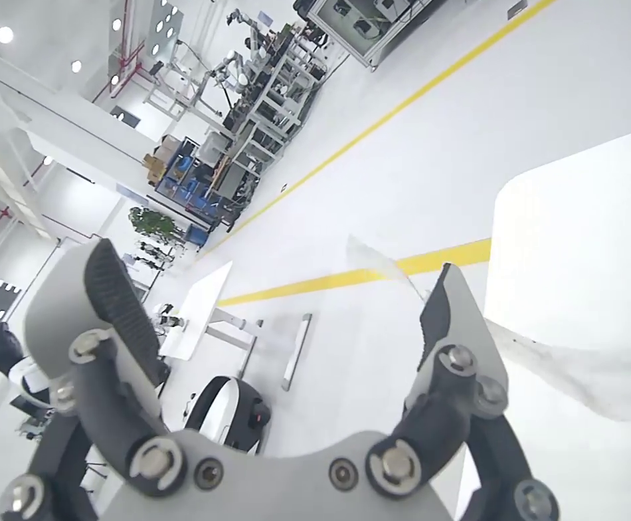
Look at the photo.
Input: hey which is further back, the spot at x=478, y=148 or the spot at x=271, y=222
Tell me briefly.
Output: The spot at x=271, y=222 lies farther out.
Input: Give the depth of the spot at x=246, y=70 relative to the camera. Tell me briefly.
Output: Estimated at 4.40 m.
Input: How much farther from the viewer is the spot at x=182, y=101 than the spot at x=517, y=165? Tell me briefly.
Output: The spot at x=182, y=101 is 3.56 m farther back.
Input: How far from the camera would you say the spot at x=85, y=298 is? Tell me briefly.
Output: It's roughly 0.08 m from the lens.
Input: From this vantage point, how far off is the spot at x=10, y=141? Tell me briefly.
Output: I'd say 4.78 m.
